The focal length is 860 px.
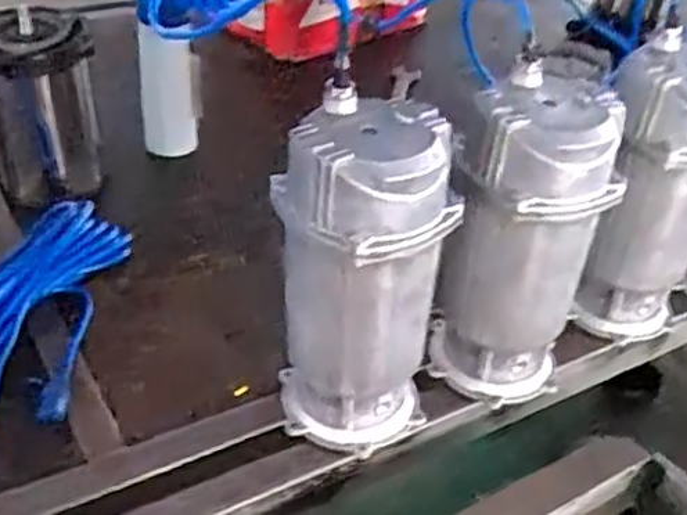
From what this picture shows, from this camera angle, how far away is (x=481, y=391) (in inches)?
32.88

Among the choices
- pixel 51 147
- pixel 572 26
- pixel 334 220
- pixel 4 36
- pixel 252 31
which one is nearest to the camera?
pixel 334 220

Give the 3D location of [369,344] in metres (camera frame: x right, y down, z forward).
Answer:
(0.021, 0.071, 0.707)

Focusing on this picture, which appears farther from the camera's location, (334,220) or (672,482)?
(672,482)

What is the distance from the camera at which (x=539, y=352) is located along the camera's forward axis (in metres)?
0.847

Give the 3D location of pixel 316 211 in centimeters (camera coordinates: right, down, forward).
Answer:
(-2.0, -3.5, 64.0)

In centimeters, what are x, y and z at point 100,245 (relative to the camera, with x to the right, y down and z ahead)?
(-26.6, -1.3, 94.5)

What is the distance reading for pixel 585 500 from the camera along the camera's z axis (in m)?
0.779

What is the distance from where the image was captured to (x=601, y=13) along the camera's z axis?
165.6 centimetres

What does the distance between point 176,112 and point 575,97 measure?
23.19 inches

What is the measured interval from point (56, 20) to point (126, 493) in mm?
529

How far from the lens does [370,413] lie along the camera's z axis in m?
0.772

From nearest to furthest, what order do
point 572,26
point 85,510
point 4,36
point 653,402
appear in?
point 85,510 → point 4,36 → point 572,26 → point 653,402

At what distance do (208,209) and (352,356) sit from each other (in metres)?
0.632

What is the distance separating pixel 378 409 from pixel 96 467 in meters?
0.251

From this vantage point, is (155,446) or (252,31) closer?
(155,446)

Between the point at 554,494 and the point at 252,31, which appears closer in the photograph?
the point at 554,494

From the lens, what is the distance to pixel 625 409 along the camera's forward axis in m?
1.907

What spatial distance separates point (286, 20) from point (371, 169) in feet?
2.588

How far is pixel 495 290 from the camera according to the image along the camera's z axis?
2.520ft

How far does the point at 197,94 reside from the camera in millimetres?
1100

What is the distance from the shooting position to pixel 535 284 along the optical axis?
740 mm

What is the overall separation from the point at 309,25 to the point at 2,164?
51.9cm
